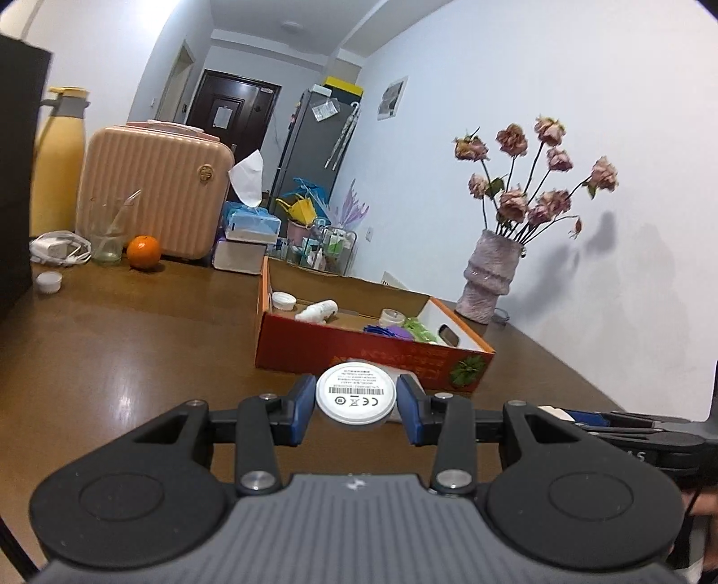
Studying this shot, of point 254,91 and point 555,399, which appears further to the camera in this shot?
point 254,91

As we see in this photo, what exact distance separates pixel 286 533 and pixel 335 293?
0.56 m

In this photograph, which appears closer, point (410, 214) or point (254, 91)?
point (410, 214)

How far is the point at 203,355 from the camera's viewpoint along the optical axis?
35.1 cm

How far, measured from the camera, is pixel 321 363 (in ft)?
1.25

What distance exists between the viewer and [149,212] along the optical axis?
514 millimetres

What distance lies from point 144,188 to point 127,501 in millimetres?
614

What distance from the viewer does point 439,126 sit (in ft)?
5.19

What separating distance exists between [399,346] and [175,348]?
0.866ft

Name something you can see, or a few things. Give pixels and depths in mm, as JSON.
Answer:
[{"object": "orange cardboard box", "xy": [359, 347], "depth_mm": 385}, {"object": "white round disc", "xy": [355, 393], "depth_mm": 149}]

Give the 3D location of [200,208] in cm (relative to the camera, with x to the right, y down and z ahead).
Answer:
(-28.9, -16.8, 55.2)

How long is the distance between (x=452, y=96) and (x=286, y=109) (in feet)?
11.38

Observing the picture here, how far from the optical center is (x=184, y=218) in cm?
54.7

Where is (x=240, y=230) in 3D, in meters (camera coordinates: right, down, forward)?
(-0.220, -0.131, 0.593)

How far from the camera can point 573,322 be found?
778 mm

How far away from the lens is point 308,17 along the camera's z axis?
8.593 ft

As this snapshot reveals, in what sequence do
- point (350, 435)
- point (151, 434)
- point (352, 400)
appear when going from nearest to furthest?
point (151, 434)
point (352, 400)
point (350, 435)

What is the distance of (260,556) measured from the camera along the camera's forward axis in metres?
0.04
